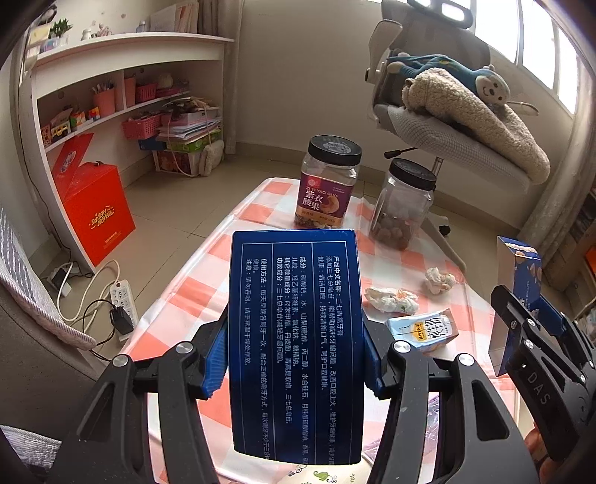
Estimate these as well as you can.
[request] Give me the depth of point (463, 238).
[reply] around 0.964 meters
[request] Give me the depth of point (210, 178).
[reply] around 1.110 meters
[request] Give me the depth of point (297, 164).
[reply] around 1.293 meters
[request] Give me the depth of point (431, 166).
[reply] around 1.064 meters
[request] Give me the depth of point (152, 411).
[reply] around 0.178 meters
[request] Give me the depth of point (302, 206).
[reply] around 0.420 meters
